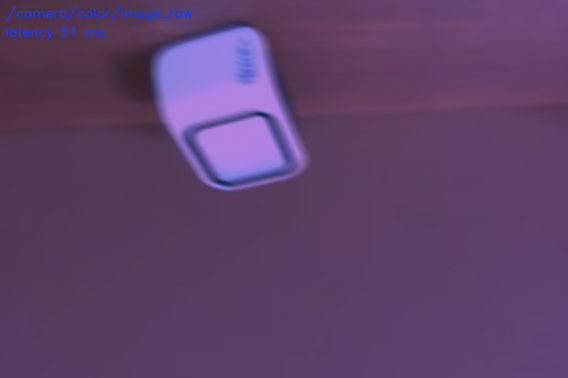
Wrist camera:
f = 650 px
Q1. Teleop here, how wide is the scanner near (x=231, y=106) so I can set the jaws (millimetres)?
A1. 93

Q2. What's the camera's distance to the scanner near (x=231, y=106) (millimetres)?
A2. 485

